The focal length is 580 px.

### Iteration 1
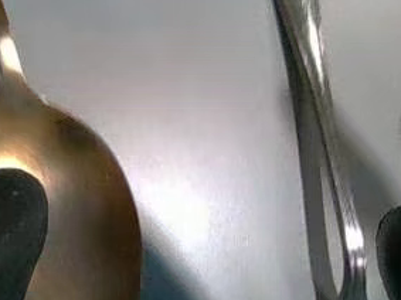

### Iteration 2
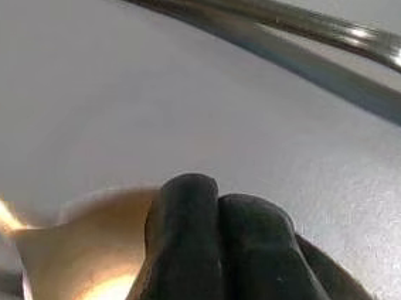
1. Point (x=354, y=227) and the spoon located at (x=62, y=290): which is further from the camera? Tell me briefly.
Looks like point (x=354, y=227).
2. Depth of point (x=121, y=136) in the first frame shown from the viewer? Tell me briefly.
About 0.149m.
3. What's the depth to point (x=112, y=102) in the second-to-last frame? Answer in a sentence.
The depth is 0.150m.
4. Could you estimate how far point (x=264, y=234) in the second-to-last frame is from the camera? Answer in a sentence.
Its depth is about 0.163m.
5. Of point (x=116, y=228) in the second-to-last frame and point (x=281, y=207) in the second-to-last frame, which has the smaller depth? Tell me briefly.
Looks like point (x=116, y=228) in the second-to-last frame.
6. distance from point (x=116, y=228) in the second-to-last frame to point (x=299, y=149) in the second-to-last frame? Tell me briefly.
Roughly 0.070m in a straight line.
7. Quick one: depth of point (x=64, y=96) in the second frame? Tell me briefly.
About 0.168m from the camera.
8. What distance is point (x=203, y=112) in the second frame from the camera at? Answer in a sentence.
The depth is 0.168m.
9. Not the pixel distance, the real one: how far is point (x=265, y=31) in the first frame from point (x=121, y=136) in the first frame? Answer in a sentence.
I get 0.064m.
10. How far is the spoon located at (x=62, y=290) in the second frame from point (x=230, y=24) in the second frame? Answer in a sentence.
I'd say 0.108m.
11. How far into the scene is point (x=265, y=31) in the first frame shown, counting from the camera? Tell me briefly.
Approximately 0.184m.
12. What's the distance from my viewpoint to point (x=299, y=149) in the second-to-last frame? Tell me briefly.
0.177m.
